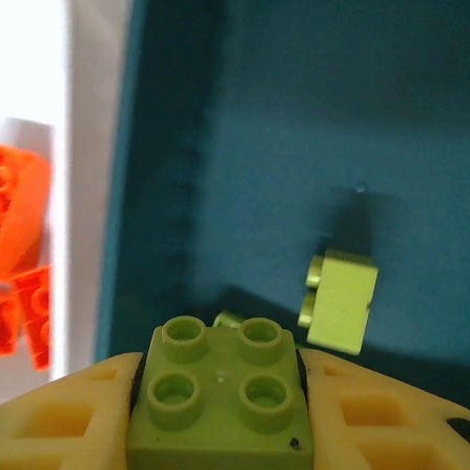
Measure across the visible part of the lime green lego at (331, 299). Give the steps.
True size: about 2.4 cm
Edges: (307, 294), (368, 307)
Size in pixels = sqrt((368 - 307)^2 + (307 - 294)^2) = 62 px
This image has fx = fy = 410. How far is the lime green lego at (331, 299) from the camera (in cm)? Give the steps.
Depth = focal length * true size / size in pixels = 410 * 2.4 / 62 = 15.9 cm
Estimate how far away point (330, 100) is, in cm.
17.5
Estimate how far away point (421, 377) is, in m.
0.168
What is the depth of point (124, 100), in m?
0.133
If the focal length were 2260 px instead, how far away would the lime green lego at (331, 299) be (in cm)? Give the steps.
Depth = focal length * true size / size in pixels = 2260 * 2.4 / 62 = 87.5 cm
